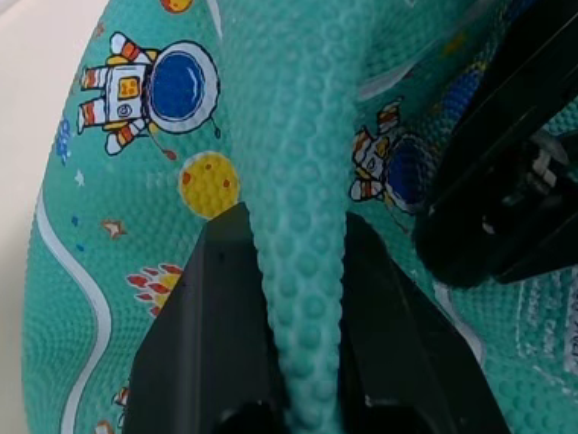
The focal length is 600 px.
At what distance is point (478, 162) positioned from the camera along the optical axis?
12.2 cm

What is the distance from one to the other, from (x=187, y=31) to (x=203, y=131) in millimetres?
18

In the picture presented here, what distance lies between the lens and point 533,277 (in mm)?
131

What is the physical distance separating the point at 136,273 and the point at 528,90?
0.277ft

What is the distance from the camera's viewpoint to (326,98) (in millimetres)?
65

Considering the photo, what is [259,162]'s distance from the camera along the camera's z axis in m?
0.065

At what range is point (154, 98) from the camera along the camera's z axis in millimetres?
111

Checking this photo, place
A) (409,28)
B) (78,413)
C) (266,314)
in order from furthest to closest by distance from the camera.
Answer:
(78,413) → (409,28) → (266,314)

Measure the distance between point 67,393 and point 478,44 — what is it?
0.350 feet

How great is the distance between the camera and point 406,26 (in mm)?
86

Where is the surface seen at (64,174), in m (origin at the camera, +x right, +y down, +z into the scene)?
(-0.048, -0.009, 0.124)

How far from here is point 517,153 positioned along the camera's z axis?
0.121 meters

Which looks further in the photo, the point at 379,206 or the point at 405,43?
the point at 379,206

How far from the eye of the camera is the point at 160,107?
0.111 metres

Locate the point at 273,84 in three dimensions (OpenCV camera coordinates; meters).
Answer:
(-0.002, -0.015, 0.066)

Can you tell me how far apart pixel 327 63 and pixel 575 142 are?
0.304 feet

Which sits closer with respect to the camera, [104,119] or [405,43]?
[405,43]

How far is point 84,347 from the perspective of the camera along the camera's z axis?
0.123 m

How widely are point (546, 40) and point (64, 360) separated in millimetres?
115

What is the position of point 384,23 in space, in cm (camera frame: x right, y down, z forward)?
(1.2, -2.5, 7.7)

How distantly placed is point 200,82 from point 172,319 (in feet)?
0.177

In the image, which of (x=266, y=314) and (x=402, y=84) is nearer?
(x=266, y=314)

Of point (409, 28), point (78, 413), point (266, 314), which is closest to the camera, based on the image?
point (266, 314)
